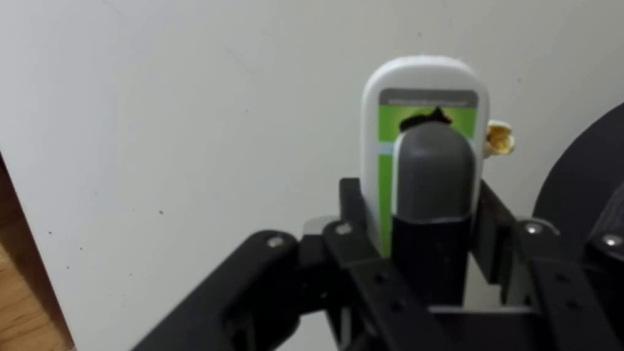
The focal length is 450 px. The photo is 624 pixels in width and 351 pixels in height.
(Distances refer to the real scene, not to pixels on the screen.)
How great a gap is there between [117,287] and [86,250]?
0.082 ft

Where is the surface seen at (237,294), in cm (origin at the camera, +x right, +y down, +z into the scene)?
(-1.6, 2.6, 9.9)

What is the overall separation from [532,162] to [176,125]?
0.174 metres

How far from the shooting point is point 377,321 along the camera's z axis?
0.277 feet

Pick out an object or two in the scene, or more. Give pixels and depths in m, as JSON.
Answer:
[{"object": "green label", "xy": [386, 123], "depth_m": 0.141}]

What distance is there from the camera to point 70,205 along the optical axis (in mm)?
233

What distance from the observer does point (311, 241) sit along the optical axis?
0.427 feet

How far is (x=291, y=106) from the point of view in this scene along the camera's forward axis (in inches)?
8.42

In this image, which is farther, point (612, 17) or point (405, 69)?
point (612, 17)

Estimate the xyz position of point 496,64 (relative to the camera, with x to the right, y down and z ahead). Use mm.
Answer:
(85, -52, 205)

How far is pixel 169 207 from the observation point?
0.231 meters

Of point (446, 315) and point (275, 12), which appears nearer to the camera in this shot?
point (446, 315)

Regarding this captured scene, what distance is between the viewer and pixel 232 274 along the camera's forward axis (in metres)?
0.107

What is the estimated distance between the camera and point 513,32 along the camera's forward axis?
20.1 cm

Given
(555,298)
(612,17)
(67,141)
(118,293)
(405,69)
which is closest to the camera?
(555,298)

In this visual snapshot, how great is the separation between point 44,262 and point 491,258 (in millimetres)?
222

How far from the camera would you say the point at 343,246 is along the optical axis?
118 mm

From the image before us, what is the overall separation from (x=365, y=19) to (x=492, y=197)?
10.1 cm
